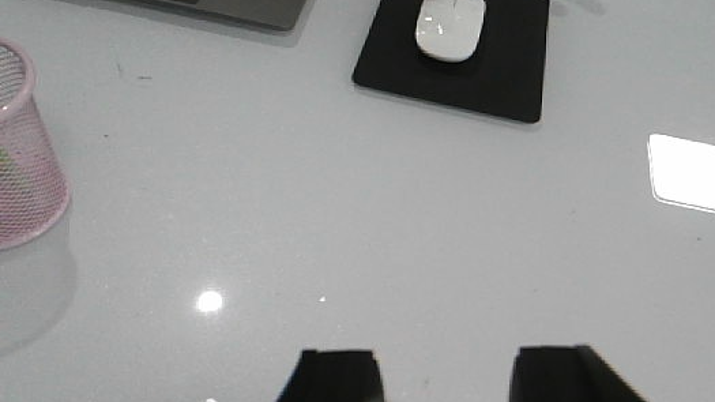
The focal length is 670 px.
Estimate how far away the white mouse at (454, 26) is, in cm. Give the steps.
Physical size ≈ 5.7 cm
Endpoints: (419, 17), (480, 33)
Size in the image = √((480 - 419)² + (33 - 17)²) = 63 px
Distance = focal length · physical size / size in the image = 670 · 5.7 / 63 = 60.6 cm
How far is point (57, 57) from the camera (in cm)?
52.9
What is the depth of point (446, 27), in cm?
60.3
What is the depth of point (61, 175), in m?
0.441
